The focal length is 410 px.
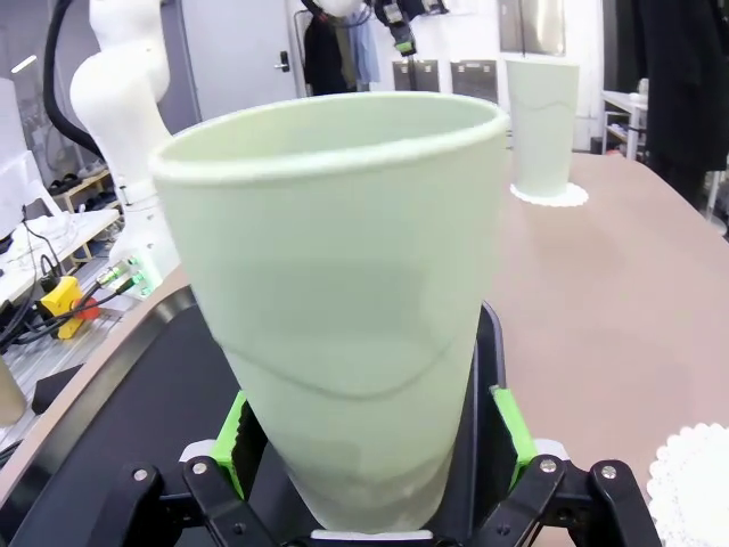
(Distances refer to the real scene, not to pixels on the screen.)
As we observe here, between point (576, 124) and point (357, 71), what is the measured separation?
2.130 metres

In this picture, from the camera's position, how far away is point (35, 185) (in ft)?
2.541

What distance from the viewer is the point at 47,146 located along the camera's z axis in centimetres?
231.2

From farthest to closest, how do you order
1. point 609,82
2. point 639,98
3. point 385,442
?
1. point 609,82
2. point 639,98
3. point 385,442

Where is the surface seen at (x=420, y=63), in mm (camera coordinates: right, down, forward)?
(480, -2016, 3339)

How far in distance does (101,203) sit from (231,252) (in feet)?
10.310

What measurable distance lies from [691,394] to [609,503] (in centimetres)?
18.0

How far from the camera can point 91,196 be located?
253.7 centimetres

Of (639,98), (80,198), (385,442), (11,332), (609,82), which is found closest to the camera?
(385,442)

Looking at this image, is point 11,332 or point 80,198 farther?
point 80,198

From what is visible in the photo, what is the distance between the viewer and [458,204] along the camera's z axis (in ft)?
0.215

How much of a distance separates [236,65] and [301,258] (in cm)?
423.4

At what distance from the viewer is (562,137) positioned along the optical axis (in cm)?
40.2

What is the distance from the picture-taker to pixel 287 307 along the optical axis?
6.9cm

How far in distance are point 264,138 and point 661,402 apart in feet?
0.789

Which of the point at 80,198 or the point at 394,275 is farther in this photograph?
the point at 80,198

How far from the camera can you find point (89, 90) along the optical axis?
39.0 centimetres

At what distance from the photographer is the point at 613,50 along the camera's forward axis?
2924 millimetres

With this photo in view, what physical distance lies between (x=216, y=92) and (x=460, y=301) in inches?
170.91

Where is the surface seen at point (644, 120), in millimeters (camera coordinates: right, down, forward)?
(1742, -1050, 2044)

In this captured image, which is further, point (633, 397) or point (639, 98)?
point (639, 98)

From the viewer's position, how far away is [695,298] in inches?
10.21

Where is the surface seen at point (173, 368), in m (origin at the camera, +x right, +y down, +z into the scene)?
(-0.133, 0.056, 0.260)
